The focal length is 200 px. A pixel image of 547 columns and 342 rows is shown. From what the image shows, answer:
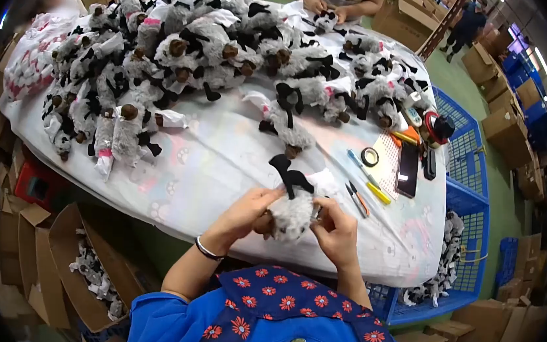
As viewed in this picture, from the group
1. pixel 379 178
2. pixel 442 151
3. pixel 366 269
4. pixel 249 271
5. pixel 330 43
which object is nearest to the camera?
pixel 249 271

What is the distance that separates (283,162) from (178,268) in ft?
0.899

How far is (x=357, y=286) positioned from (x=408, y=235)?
27.0cm

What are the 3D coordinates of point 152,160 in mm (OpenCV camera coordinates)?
(-303, -26, 439)

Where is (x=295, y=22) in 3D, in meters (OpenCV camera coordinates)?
(0.075, -0.498, 0.542)

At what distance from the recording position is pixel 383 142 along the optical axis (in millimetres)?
536

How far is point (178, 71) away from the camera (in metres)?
0.405

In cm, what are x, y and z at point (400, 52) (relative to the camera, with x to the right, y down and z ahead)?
(59.3, -55.6, 68.5)

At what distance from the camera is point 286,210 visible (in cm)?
27.2

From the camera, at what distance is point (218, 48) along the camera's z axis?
0.380 m

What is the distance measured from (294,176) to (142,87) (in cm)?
42.8

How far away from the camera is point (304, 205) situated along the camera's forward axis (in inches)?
11.50

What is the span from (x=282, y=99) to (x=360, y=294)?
1.458ft

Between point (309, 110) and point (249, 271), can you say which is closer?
point (249, 271)

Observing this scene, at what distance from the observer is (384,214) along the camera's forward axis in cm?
46.7

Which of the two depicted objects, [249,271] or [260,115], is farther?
[260,115]

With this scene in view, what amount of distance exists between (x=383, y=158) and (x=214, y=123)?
0.472m

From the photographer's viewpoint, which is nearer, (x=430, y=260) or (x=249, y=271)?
(x=249, y=271)

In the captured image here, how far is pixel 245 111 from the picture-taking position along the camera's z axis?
1.665 ft

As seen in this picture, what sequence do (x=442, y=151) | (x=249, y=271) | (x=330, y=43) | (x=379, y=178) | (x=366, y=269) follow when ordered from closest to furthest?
(x=249, y=271), (x=366, y=269), (x=379, y=178), (x=442, y=151), (x=330, y=43)

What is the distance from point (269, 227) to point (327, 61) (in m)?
0.440

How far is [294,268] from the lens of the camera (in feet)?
1.352

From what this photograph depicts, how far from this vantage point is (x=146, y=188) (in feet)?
1.369
